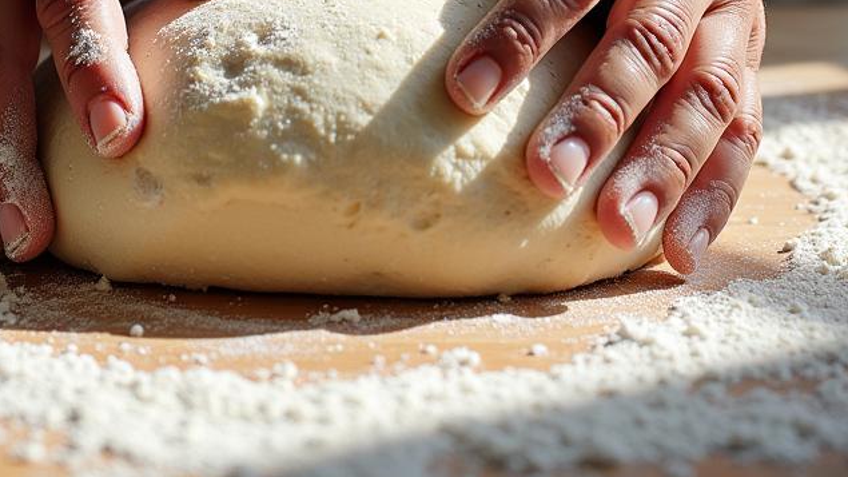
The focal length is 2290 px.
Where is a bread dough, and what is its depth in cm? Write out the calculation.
Location: (323, 144)
Edges: (44, 122), (608, 166)
Size in pixels = √((608 - 44)² + (166 - 122)²) = 566 px
Physical size ≈ 21.1 cm
Depth = focal length × physical size / size in pixels = 2290 × 21.1 / 566 = 85.4 cm
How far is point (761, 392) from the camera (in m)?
0.763
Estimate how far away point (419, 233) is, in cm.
84.0
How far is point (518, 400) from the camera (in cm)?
75.9
